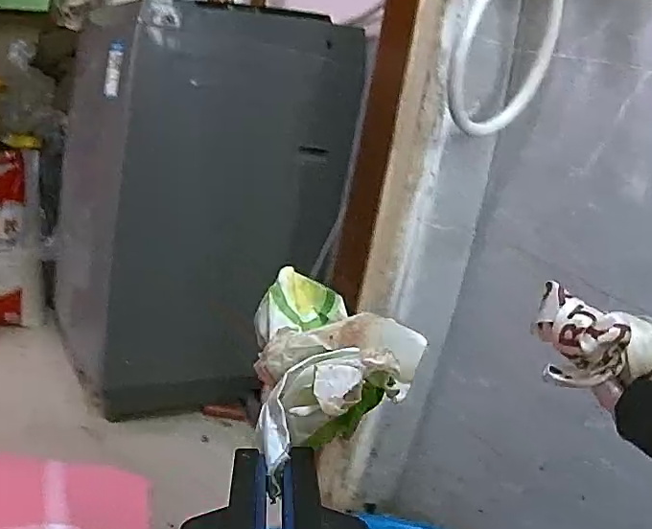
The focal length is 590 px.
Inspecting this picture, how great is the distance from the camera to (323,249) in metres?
1.273

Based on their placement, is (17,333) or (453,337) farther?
(17,333)

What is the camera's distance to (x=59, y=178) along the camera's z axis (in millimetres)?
1480

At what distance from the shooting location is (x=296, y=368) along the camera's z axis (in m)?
0.127

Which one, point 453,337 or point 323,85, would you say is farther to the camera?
point 323,85

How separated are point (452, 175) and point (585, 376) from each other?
0.748 meters

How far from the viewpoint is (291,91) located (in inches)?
44.71

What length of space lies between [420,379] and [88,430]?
2.234 feet

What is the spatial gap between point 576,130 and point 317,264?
65.4cm

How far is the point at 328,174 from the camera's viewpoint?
4.060 feet

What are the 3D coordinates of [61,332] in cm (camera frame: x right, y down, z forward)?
(-68.2, 16.9, 141.1)

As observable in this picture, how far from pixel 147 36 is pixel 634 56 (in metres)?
0.770

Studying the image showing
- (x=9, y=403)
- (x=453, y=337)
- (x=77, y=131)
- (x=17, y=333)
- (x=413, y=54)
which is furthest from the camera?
(x=17, y=333)

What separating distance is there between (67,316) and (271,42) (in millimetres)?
808

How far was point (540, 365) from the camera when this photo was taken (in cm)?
79.8

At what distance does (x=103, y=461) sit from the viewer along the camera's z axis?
40.69 inches

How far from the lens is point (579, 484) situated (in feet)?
2.339

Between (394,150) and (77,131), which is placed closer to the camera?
(394,150)

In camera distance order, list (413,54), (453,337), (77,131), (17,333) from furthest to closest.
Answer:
(17,333)
(77,131)
(453,337)
(413,54)

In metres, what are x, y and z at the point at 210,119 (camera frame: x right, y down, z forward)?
(-0.210, -0.272, 1.058)

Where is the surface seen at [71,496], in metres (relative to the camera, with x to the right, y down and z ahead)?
(-0.130, 0.119, 0.266)

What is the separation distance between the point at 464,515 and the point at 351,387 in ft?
2.930

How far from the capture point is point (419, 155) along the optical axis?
85.8 cm
